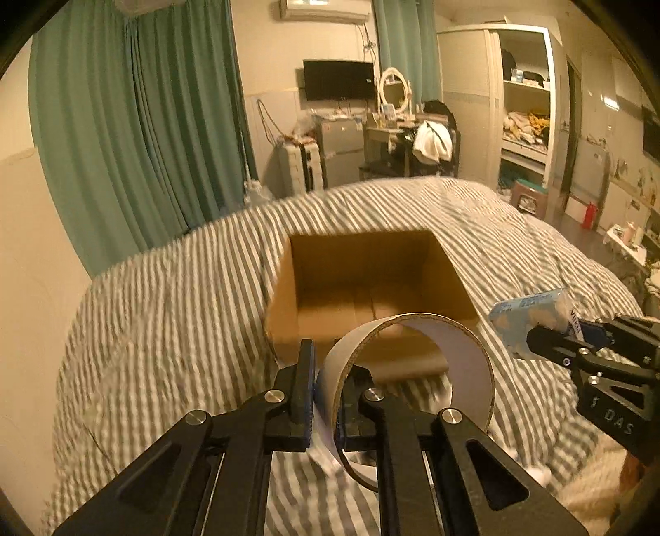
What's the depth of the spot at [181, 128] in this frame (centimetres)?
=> 172.5 cm
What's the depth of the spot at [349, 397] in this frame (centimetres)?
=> 8.2 cm
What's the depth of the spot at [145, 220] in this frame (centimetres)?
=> 142.3 cm
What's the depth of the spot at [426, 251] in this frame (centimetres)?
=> 36.8 cm
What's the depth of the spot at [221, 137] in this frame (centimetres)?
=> 194.9 cm
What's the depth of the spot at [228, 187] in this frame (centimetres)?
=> 222.3 cm
